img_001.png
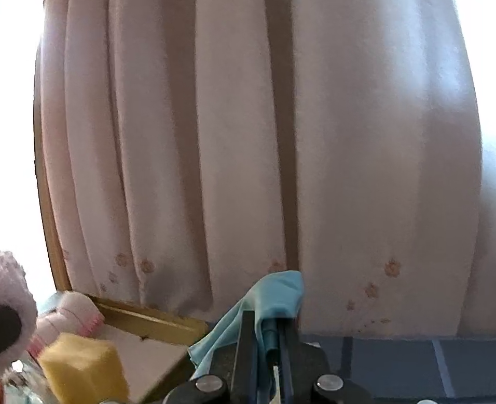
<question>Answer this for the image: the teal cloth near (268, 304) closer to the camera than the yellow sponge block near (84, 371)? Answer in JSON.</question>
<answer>{"answer": true}</answer>
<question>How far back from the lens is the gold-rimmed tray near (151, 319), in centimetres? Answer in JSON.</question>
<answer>{"answer_cm": 31.3}</answer>
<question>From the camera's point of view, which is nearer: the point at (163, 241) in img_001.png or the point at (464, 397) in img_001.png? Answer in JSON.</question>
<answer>{"answer": "point at (464, 397) in img_001.png"}</answer>
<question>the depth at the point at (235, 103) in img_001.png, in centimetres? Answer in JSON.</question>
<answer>{"answer_cm": 30.5}</answer>
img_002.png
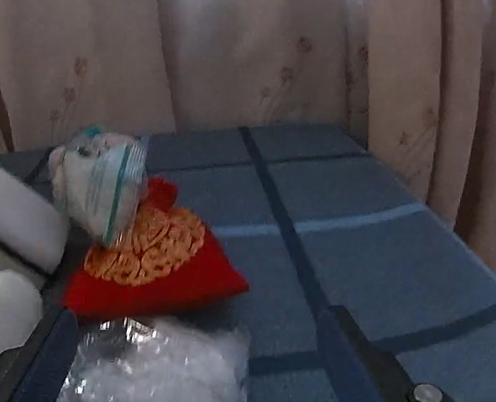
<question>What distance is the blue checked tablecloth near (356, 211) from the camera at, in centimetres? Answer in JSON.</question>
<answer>{"answer_cm": 26.8}</answer>
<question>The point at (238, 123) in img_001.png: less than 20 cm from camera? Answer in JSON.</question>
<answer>{"answer": false}</answer>
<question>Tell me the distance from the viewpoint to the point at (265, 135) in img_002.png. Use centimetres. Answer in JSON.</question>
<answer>{"answer_cm": 41.1}</answer>
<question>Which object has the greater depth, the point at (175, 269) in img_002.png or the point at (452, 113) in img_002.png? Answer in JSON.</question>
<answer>{"answer": "point at (452, 113) in img_002.png"}</answer>
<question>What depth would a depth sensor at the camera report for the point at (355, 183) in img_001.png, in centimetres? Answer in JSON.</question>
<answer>{"answer_cm": 29.6}</answer>
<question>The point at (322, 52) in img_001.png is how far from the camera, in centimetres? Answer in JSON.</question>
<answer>{"answer_cm": 27.8}</answer>
